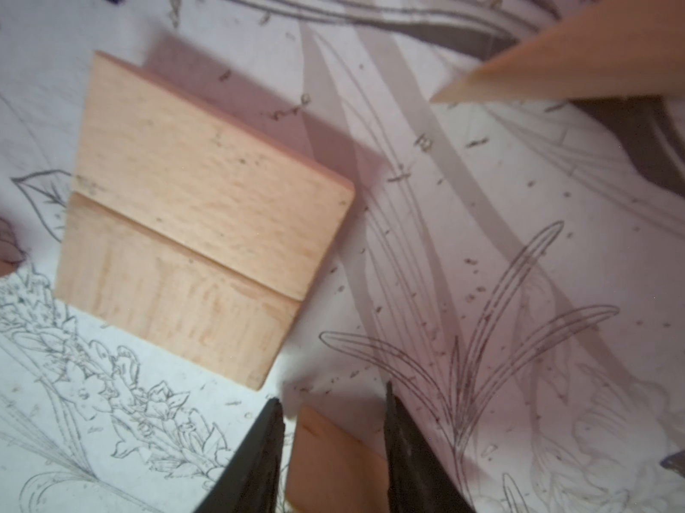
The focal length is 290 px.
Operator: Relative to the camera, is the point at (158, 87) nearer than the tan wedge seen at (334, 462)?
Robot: yes
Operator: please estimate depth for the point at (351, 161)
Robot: around 7.4 cm
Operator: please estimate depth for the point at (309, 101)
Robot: around 7.0 cm
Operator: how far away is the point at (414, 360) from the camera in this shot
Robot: around 9.2 cm
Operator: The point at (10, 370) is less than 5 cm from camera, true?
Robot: no
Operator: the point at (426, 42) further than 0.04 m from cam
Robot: yes
